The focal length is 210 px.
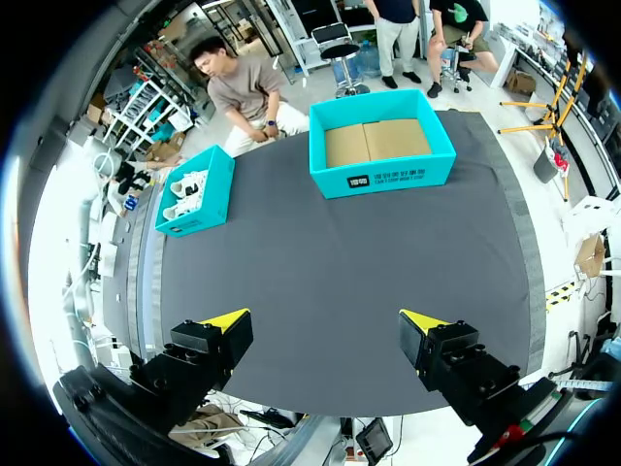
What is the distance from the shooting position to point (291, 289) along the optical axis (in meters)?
0.565

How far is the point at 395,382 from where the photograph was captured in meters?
0.416

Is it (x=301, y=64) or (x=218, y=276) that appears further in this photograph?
(x=301, y=64)

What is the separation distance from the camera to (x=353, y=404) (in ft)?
1.389

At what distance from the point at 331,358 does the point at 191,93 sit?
376.4cm

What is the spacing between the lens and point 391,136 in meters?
0.605

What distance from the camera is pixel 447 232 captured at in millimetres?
483

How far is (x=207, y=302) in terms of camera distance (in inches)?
25.33

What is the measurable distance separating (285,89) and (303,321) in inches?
110.54

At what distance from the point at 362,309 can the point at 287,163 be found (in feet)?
1.798

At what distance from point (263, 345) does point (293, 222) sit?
1.288 feet

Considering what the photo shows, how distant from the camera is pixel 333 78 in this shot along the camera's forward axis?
6.568 ft

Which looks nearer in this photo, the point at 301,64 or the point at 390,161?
the point at 390,161

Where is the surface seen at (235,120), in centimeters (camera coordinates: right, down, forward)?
(-58.4, -76.0, 105.9)

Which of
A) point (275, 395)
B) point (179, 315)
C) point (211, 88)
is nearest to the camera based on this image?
point (275, 395)

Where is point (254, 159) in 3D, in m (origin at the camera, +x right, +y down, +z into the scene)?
(-0.293, -0.326, 0.758)

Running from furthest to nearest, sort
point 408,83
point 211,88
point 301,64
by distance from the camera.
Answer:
point 301,64, point 408,83, point 211,88

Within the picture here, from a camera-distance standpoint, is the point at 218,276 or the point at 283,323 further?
the point at 218,276

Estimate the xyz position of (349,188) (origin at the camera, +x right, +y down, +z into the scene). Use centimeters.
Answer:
(6.6, -14.0, 55.4)

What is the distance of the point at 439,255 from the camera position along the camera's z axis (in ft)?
1.561

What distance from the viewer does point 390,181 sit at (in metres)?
0.513

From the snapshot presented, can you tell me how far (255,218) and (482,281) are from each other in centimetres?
73.0

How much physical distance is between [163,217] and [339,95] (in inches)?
76.36
